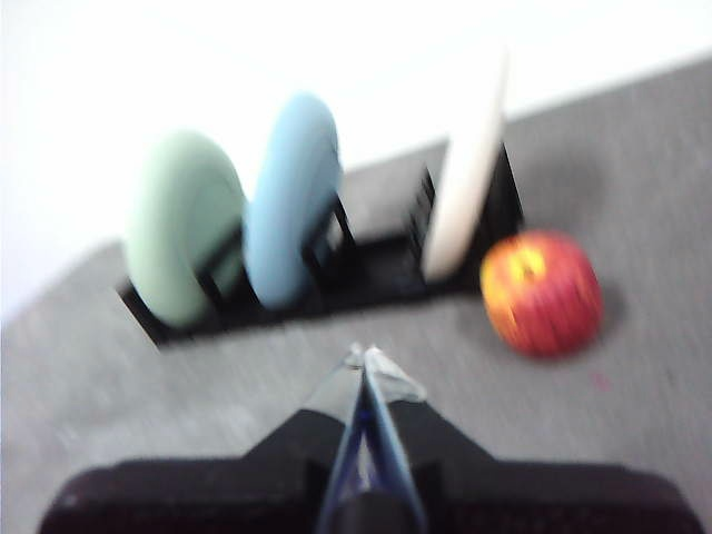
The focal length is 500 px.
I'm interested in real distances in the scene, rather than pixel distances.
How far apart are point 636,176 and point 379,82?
1.383ft

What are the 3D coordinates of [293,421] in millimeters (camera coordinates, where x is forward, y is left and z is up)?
(92, 13, -29)

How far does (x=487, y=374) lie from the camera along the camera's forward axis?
1.150 feet

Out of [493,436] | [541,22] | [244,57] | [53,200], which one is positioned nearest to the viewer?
[493,436]

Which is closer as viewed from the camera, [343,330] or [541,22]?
[343,330]

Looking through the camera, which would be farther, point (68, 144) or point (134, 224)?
point (68, 144)

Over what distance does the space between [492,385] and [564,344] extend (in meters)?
0.055

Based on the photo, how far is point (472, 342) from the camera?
38.7cm

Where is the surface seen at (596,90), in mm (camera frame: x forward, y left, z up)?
(731, -336, 253)

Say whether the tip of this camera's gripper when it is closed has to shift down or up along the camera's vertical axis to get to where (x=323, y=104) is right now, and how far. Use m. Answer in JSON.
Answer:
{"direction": "up", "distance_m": 0.169}

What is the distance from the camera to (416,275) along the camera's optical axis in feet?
1.509

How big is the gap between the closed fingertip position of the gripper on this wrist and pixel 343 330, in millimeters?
340

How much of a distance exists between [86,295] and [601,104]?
84.6cm

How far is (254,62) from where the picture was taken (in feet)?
2.630

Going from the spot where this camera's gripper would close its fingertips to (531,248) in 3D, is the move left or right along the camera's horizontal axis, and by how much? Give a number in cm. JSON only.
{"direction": "right", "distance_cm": 11.1}

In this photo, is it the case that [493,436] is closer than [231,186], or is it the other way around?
[493,436]

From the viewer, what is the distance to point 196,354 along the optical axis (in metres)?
0.536

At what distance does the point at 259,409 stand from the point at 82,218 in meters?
0.828

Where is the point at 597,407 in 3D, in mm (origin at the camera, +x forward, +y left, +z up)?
(294, -135, -83)

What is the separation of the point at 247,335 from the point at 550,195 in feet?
1.156

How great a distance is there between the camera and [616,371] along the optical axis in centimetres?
31.2

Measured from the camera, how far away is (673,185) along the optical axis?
46.0 centimetres

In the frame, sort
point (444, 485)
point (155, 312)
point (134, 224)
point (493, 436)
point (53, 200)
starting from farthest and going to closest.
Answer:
point (53, 200)
point (155, 312)
point (134, 224)
point (493, 436)
point (444, 485)

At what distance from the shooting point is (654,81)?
0.683 m

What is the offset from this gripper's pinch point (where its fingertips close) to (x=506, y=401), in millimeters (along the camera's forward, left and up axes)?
(189, -91, -61)

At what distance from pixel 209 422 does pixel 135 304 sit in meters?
0.200

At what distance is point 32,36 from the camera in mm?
838
